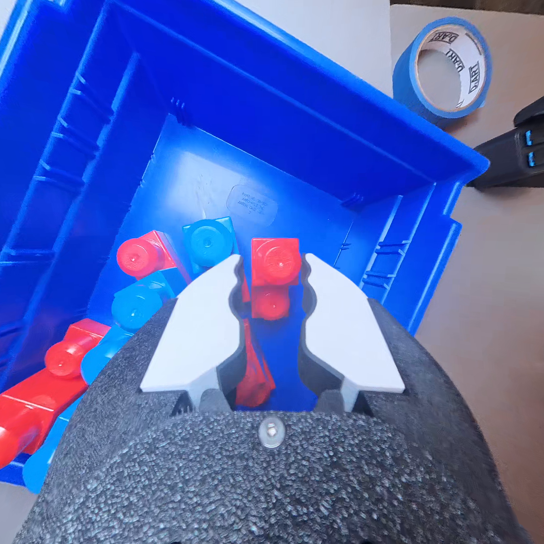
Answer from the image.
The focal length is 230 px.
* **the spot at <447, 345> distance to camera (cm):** 28
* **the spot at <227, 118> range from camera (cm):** 16
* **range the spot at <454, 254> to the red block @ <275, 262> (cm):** 26
